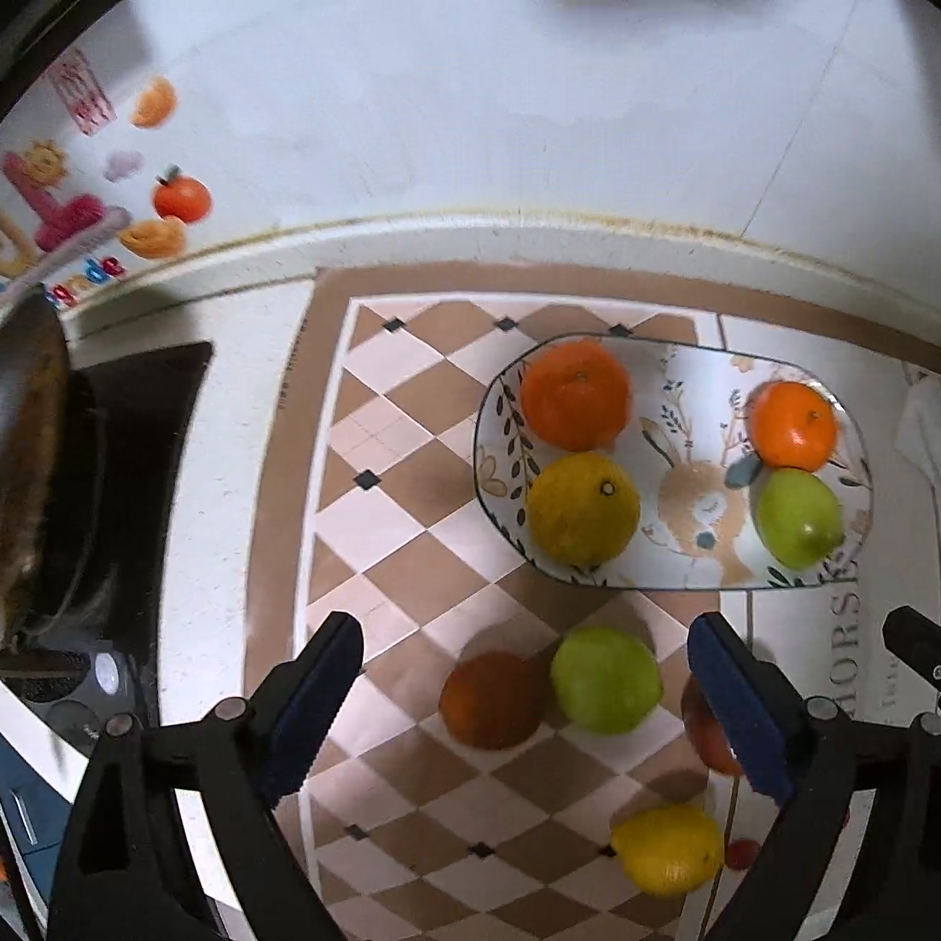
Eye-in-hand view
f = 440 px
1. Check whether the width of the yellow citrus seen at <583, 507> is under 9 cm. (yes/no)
yes
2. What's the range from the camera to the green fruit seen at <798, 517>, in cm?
I'd estimate 21.8 cm.
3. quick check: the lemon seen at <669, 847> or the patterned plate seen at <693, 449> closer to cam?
The closer one is the lemon.
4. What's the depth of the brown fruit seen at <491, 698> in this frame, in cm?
Looks like 20.0 cm.
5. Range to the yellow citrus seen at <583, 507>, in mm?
The yellow citrus seen at <583, 507> sits about 208 mm away.
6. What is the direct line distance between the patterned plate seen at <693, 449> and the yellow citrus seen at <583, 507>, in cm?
Roughly 11.3 cm.
